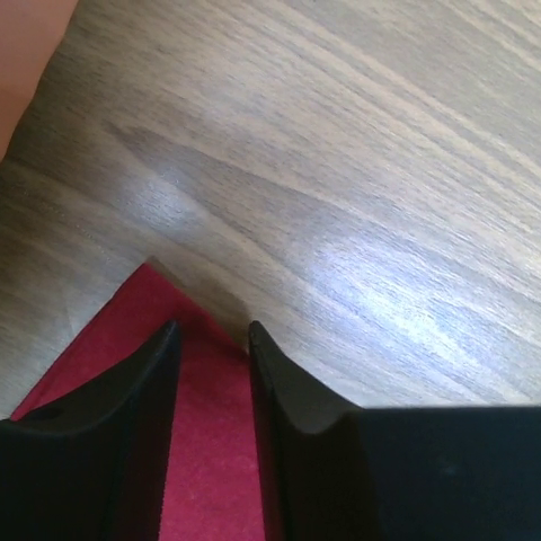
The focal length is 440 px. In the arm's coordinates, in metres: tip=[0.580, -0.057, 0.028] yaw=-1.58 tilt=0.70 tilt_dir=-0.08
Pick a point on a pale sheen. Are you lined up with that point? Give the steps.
Pale sheen: at (363, 259)
Spot straight below the gripper: (211, 328)
Gap right in the image ≈ 0.052 m
Gap up in the image ≈ 0.023 m
Image right, in the arm's axes = (cos(yaw), sin(yaw)) = (cos(-1.58), sin(-1.58)) = (-0.009, -1.000)
Image up, in the arm's axes = (-sin(yaw), cos(yaw)) = (1.000, -0.009)
Move = gap right × image right + gap up × image up = 0.052 × (-0.009, -1.000) + 0.023 × (1.000, -0.009) = (0.023, -0.052) m
Target = tip + move = (0.580, -0.057) + (0.023, -0.052) = (0.603, -0.109) m
Distance to move = √(0.023² + (-0.052)²) = 0.057 m
Lined up (within 0.02 m)? 0.057 ≥ 0.02, so no
